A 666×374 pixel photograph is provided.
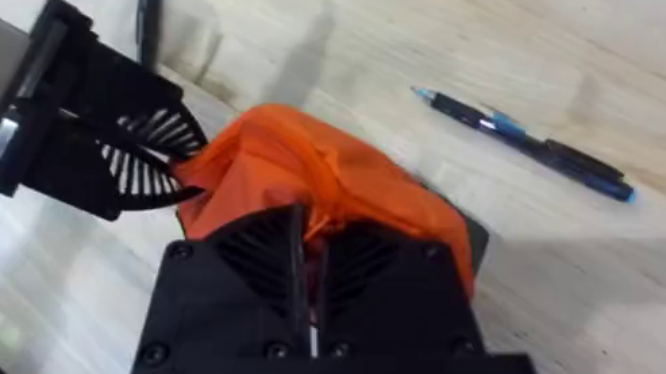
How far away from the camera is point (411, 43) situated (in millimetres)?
346

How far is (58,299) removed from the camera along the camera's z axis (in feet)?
1.29

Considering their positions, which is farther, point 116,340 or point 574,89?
point 116,340

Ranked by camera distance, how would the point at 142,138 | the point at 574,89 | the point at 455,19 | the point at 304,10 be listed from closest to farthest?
the point at 142,138
the point at 574,89
the point at 455,19
the point at 304,10

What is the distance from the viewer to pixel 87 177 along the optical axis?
241mm

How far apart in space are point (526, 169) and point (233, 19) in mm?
244

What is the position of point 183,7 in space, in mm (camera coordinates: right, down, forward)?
(-124, -149, 398)

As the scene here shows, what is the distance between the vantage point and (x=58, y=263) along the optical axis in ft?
1.30

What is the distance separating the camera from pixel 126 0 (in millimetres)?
414

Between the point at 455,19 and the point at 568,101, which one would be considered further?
the point at 455,19

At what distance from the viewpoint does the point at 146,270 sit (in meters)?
0.38

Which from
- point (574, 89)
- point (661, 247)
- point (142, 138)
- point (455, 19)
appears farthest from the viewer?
point (455, 19)

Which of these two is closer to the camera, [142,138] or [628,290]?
[142,138]

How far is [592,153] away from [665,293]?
8.8cm

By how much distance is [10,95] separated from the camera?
0.692ft

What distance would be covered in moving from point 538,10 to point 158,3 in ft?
0.96

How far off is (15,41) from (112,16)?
231 millimetres

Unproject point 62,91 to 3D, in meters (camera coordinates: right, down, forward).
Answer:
(-0.125, -0.044, 0.221)

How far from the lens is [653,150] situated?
0.990 feet

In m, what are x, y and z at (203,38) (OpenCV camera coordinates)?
(-0.104, -0.120, 0.390)

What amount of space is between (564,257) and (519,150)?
70 millimetres

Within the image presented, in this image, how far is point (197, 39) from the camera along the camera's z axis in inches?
15.39

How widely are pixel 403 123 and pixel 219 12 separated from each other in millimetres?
176
